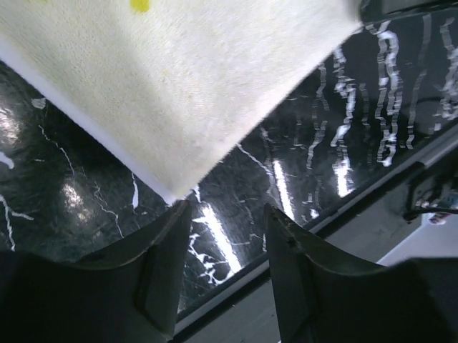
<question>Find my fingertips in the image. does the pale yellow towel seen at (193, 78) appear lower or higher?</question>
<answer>higher</answer>
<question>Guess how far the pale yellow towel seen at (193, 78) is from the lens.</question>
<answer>14.2 centimetres</answer>
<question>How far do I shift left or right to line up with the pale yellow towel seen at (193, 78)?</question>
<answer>left 1.7 centimetres</answer>
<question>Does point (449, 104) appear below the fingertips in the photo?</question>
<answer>no</answer>
